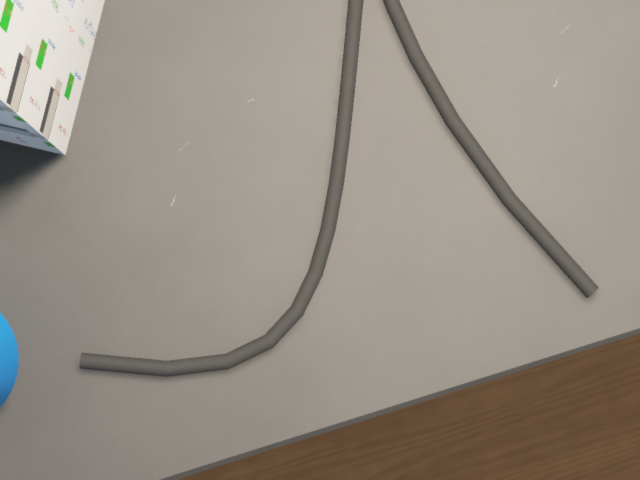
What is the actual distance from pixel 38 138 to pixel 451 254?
16.1cm

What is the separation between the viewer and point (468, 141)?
0.554 meters

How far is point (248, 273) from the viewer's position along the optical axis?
555 mm

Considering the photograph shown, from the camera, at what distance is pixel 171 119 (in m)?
0.561

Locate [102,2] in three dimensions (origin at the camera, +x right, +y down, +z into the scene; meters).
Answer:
(-0.084, -0.092, 0.561)

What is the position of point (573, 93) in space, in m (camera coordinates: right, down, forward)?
(0.098, -0.057, 0.562)

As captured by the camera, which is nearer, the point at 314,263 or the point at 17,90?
the point at 17,90

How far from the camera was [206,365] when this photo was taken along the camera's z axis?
546mm

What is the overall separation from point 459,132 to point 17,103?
0.572 ft

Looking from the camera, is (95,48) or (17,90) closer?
(17,90)

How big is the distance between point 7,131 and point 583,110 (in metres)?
0.219

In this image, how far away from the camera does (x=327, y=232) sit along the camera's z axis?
0.551 metres

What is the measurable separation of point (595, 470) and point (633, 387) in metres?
0.075

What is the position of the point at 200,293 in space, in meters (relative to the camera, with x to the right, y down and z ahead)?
(-0.046, 0.020, 0.555)

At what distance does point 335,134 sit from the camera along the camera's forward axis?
55.6 cm

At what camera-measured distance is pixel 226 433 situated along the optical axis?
1.803 feet

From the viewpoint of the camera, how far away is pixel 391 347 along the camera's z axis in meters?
0.553

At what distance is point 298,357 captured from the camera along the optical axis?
552 millimetres

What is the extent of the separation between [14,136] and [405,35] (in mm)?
153

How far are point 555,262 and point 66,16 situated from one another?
0.669ft
